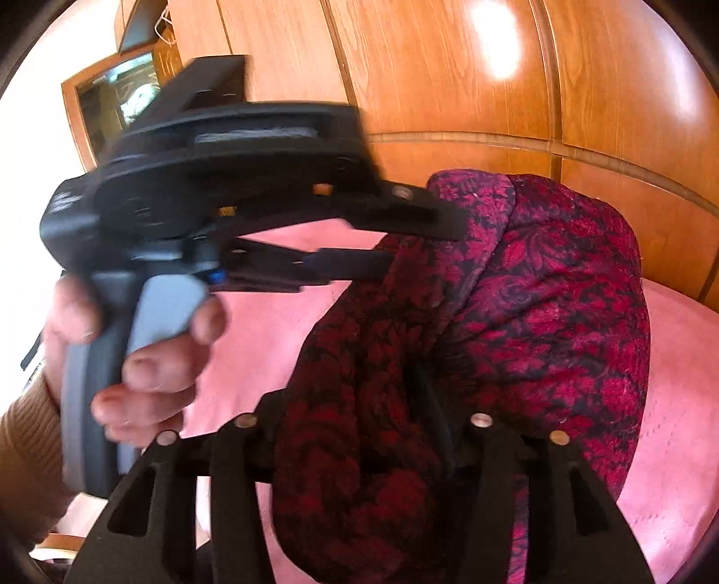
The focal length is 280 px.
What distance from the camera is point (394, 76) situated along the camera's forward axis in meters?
0.394

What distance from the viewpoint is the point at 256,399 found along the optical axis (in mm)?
258

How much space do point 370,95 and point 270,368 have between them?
523 millimetres

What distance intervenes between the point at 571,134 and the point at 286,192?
1.492ft

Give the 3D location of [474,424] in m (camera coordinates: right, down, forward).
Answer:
(0.035, 0.037, 0.072)

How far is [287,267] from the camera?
5.46 inches

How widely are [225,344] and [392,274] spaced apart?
0.904ft

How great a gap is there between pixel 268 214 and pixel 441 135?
48.1 cm

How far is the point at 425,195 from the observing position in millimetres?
84

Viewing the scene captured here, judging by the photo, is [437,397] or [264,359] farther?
[264,359]

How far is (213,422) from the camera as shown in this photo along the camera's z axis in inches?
9.80

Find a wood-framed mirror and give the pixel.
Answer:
(117, 94)

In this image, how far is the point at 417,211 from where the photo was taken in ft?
0.279

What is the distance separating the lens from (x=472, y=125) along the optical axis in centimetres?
37.9

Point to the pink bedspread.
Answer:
(674, 404)

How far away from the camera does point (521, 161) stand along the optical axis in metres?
0.363

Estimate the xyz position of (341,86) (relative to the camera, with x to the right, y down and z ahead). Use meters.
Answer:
(-0.034, -0.456, 0.474)

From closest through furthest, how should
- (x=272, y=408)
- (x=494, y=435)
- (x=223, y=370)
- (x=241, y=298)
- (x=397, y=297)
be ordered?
(x=494, y=435) → (x=272, y=408) → (x=397, y=297) → (x=223, y=370) → (x=241, y=298)

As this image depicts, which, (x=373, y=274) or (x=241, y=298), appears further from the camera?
(x=241, y=298)
